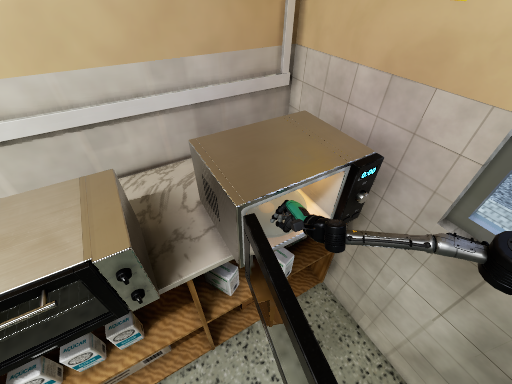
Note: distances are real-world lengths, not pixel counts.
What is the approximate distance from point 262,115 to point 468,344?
4.282 ft

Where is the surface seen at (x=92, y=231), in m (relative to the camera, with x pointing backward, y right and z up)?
(-0.541, -0.369, -0.089)

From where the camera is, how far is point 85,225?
1.817 ft

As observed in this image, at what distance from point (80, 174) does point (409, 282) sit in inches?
58.03

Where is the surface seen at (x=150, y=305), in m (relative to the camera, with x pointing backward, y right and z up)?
(-1.114, -0.490, -0.527)

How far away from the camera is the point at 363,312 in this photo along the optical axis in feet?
4.57

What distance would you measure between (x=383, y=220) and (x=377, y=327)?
2.275 feet

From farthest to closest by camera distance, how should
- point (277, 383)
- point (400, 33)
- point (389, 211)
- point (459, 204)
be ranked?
point (277, 383) > point (389, 211) > point (459, 204) > point (400, 33)

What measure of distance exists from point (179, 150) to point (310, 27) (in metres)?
0.81

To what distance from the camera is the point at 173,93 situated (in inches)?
38.84

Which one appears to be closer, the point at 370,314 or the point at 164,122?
the point at 164,122

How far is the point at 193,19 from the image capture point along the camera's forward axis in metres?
0.89

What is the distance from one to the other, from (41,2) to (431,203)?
1.36 meters

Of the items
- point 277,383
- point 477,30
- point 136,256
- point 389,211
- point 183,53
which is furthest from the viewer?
point 277,383

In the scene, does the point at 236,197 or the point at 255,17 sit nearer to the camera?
the point at 236,197

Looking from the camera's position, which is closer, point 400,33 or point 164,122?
point 400,33

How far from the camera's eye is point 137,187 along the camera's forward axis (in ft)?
3.43

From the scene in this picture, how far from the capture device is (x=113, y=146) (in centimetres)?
100.9

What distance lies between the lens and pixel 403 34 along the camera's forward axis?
742 mm

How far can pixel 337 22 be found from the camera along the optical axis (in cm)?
92.4

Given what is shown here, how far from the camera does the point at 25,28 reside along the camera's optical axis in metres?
0.70

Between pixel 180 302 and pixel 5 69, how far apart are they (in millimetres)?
1054

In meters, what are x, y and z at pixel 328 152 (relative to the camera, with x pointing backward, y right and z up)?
(-0.739, 0.223, 0.122)
